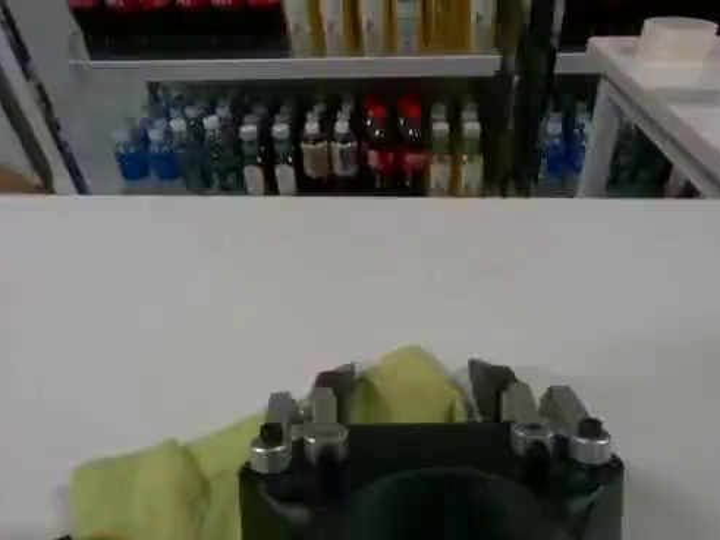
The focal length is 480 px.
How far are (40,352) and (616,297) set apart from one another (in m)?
0.281

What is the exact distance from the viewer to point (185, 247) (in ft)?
0.945

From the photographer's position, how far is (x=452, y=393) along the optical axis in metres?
0.196

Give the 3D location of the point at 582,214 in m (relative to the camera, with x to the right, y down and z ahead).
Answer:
(0.139, -0.034, 0.288)

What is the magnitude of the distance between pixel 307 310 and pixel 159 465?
0.306ft

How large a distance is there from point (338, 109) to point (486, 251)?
34.14 inches

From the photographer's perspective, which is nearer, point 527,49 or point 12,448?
point 12,448

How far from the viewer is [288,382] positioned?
208 mm

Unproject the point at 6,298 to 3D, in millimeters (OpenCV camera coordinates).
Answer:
(-185, 15, 266)

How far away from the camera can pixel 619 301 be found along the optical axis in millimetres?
230

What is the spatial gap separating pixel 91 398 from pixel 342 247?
14.0 cm

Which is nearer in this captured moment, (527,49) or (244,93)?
(527,49)

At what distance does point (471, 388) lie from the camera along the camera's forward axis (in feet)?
0.647

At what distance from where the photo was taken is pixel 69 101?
1.030 meters

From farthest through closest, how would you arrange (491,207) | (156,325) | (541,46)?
(541,46) > (491,207) > (156,325)

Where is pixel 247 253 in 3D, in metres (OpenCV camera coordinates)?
(-0.063, -0.009, 0.278)

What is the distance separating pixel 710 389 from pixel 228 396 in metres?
0.204

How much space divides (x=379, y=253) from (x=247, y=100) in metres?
0.927

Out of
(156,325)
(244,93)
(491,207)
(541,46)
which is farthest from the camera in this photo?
(244,93)

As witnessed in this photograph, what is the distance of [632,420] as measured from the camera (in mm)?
180

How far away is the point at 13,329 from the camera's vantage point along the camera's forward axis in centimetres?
24.7

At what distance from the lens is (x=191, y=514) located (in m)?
0.166

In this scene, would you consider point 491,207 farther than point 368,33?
No
